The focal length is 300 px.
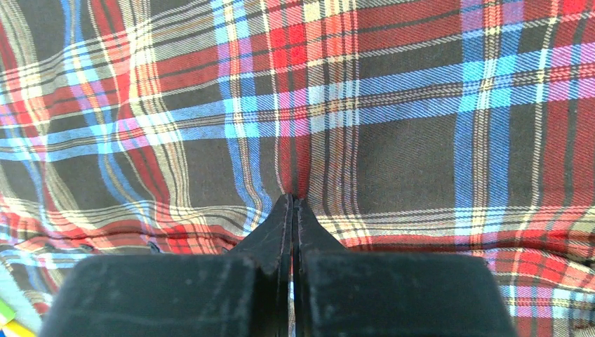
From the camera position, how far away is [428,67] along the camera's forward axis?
0.125 metres

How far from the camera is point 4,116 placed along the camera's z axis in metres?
0.247

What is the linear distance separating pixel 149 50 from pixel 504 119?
0.588 feet

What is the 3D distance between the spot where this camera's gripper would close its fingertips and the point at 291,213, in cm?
3.2

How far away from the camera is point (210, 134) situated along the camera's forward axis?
0.580ft

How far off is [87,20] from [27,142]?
135mm

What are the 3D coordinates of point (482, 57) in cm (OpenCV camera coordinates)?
(7.2, -4.4, 11.7)

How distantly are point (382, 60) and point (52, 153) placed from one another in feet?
0.805

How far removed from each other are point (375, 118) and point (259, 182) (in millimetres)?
76

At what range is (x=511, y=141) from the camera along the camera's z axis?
0.126 metres

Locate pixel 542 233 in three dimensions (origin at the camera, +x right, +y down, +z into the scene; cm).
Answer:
(11.5, 3.0, 14.1)

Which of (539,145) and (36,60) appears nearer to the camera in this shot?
(539,145)

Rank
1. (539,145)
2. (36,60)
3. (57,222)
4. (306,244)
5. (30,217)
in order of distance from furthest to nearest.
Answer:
(30,217) → (57,222) → (36,60) → (539,145) → (306,244)

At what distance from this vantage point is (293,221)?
110 mm

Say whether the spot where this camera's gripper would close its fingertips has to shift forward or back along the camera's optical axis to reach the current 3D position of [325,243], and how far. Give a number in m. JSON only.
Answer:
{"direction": "back", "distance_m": 0.061}

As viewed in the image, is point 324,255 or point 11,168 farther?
point 11,168

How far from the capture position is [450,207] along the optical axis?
0.149 metres

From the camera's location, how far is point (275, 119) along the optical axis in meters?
0.157

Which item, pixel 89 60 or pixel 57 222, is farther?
pixel 57 222

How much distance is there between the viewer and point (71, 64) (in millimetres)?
196

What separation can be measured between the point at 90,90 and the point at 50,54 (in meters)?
0.042

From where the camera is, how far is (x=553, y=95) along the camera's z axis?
0.114 meters

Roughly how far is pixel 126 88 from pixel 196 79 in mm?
55

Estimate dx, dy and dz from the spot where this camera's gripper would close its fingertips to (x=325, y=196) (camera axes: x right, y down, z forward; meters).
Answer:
(0.018, -0.002, 0.018)

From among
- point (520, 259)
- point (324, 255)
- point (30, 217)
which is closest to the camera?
point (324, 255)

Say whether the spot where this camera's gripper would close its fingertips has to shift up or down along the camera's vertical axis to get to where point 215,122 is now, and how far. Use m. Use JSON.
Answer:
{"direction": "up", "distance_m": 0.043}

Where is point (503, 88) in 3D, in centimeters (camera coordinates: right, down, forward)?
(8.1, -3.2, 11.9)
